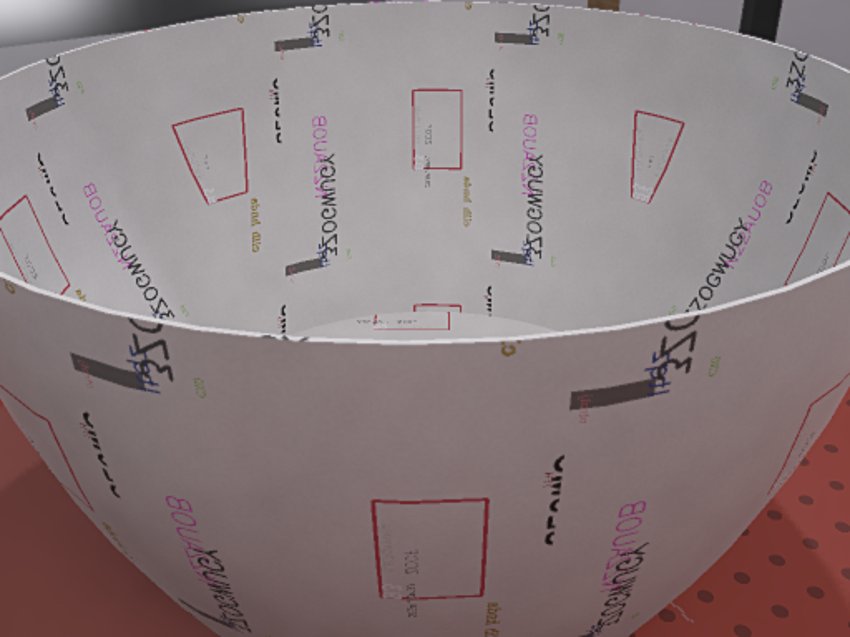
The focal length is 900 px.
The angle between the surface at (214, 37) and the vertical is 2°.
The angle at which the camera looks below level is 31°.
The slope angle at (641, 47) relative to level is 88°.
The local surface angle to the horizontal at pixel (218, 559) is 75°.
